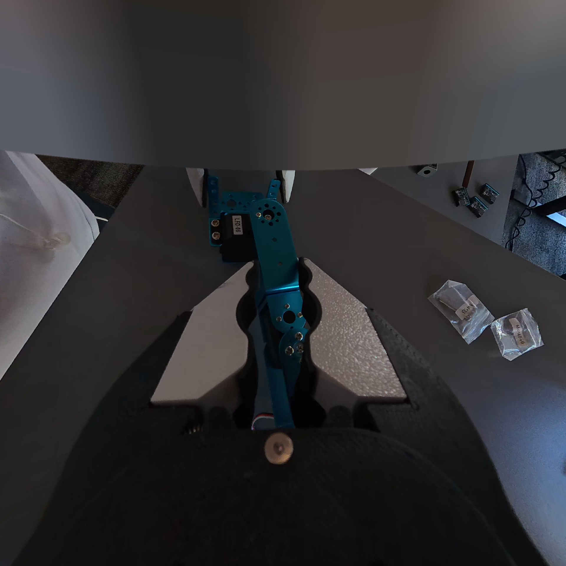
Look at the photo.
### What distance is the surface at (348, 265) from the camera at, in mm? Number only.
230

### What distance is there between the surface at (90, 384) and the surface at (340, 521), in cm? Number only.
20.4

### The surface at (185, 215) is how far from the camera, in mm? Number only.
208

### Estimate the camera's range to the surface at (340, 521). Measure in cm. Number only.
4.1

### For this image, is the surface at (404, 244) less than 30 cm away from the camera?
yes

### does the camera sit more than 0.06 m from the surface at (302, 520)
no

